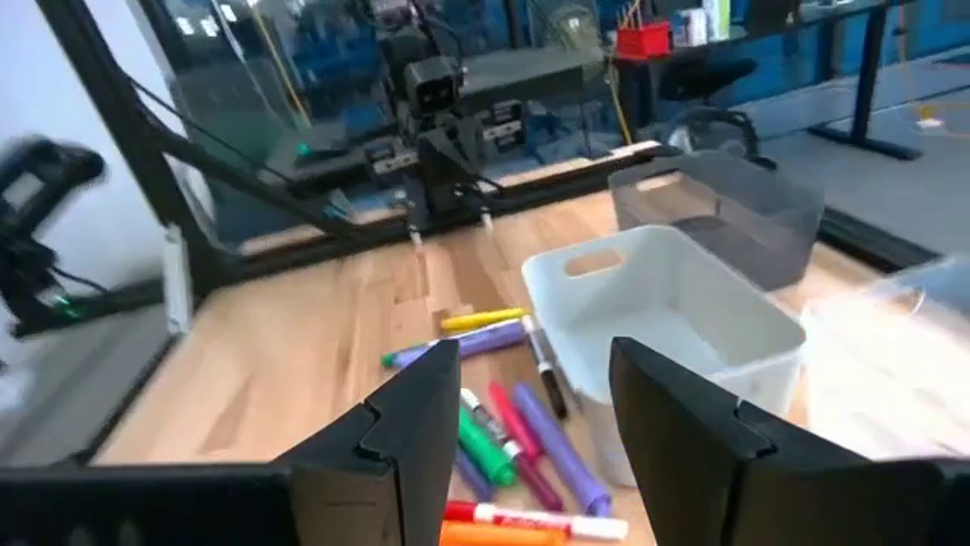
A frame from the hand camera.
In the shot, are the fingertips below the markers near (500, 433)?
No.

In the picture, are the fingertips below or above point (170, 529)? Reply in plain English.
The fingertips appear above point (170, 529) in the picture.

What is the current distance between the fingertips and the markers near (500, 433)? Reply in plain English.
The fingertips are 0.256m from the markers near (500, 433).

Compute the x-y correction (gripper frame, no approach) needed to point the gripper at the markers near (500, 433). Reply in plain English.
It's 0.007m to the left and 0.171m down.

